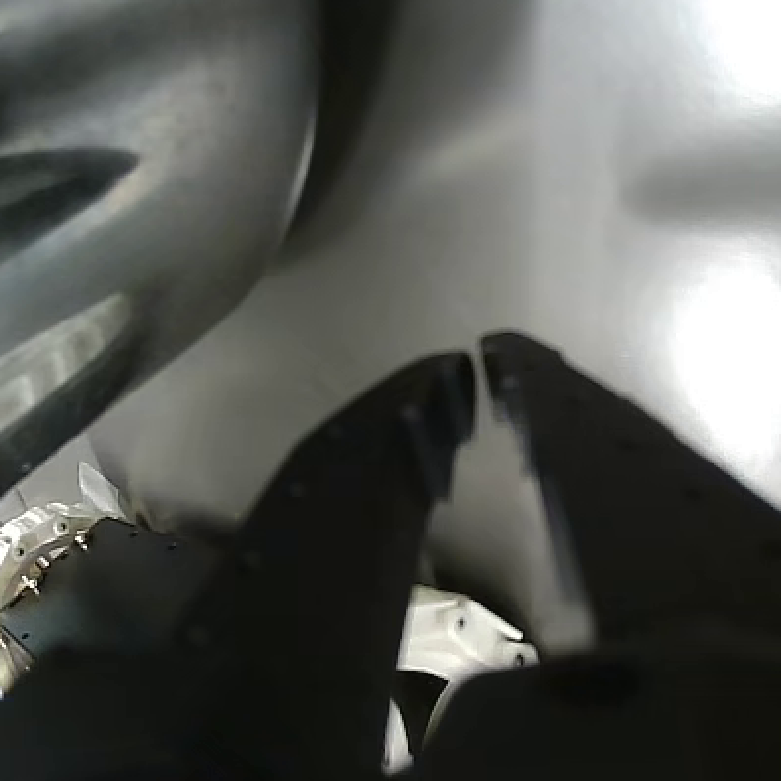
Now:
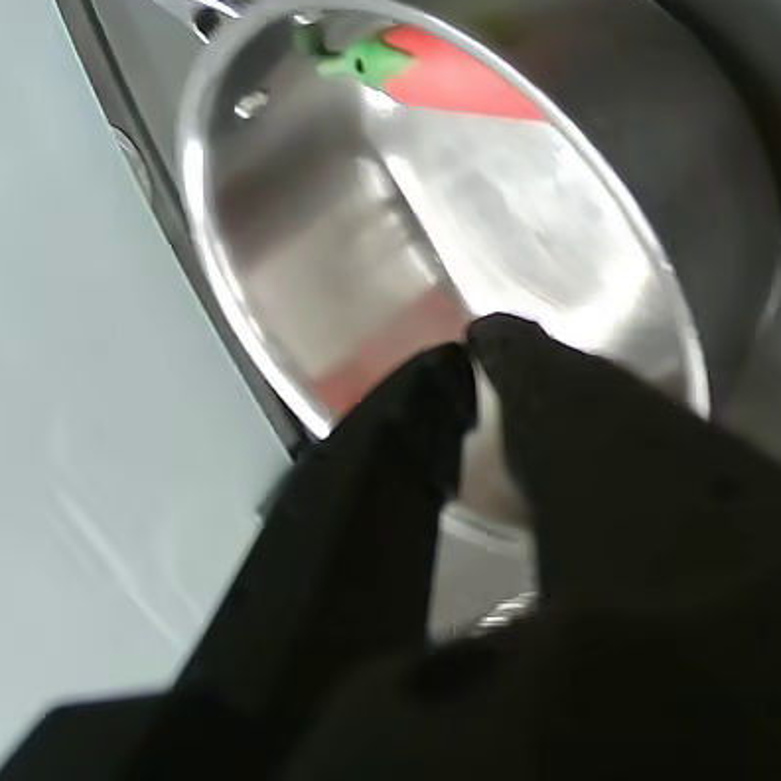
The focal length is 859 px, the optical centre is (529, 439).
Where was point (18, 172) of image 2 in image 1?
out of view
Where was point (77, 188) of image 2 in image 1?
out of view
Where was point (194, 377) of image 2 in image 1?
out of view
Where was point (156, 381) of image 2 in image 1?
out of view
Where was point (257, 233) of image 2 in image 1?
out of view
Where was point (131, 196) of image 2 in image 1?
out of view
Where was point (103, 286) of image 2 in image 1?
out of view
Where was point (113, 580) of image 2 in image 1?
out of view
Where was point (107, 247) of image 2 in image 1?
out of view
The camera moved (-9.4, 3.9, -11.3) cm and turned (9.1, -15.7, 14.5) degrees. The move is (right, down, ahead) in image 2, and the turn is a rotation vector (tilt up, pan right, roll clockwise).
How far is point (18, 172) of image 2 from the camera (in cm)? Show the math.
In image 1: out of view, so can't triangulate
Depth by eye ≈ 45.7 cm
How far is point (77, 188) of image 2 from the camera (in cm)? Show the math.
In image 1: out of view, so can't triangulate
Depth by eye ≈ 47.1 cm
